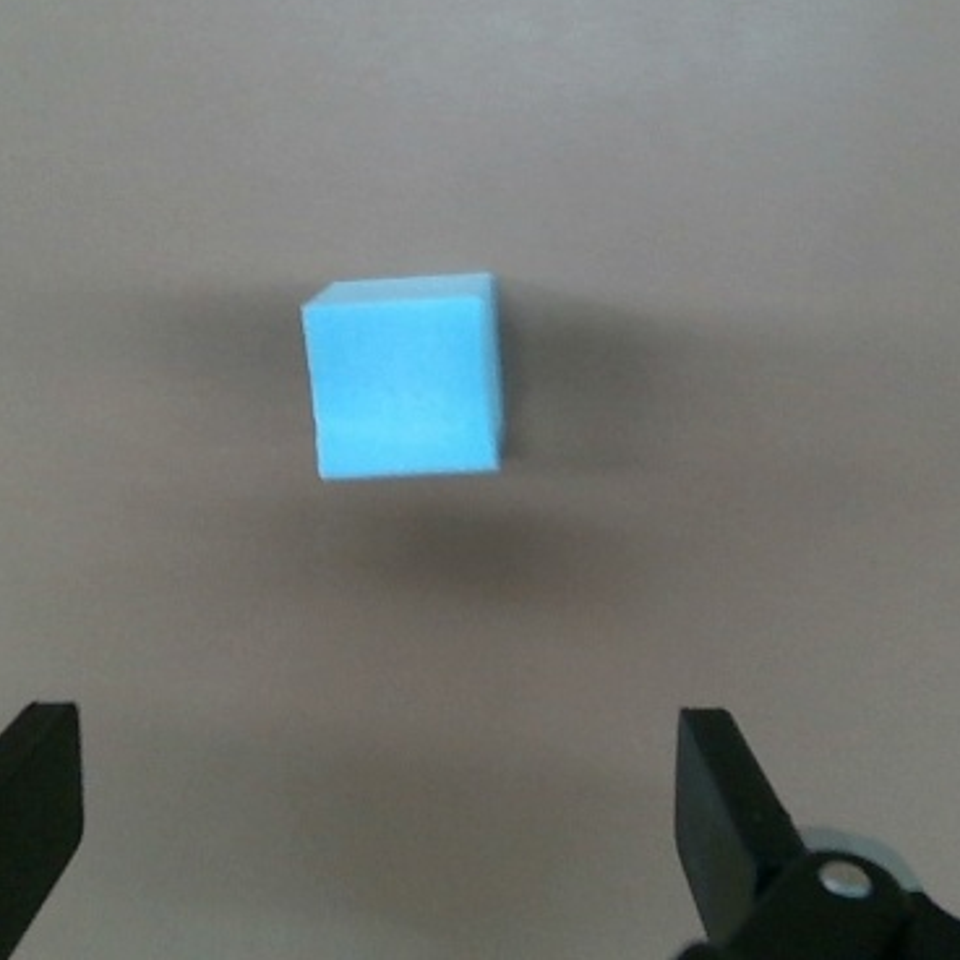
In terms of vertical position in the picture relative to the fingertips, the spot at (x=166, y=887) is further down.
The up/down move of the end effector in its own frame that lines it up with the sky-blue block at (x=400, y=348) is 4.7cm up.
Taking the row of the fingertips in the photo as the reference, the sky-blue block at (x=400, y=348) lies above it.
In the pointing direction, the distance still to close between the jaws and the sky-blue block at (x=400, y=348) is 16.8cm.
